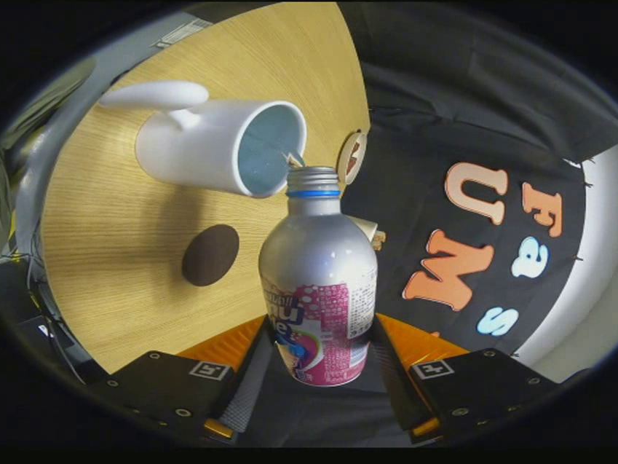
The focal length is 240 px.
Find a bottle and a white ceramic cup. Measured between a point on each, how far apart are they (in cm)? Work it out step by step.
Bottle: pixel (318, 283), depth ≈ 10.7 cm
White ceramic cup: pixel (222, 146), depth ≈ 11.5 cm
Gap in the image plane ≈ 9.7 cm
Depth gap = 11.5 − 10.7 = 0.8 cm
Straight-line distance = √(gap in the image plane² + depth gap²) = √(9.7² + 0.8²) = 9.7 cm
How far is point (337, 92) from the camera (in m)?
0.429
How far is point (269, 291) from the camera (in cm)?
11.9
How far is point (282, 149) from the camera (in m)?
0.177
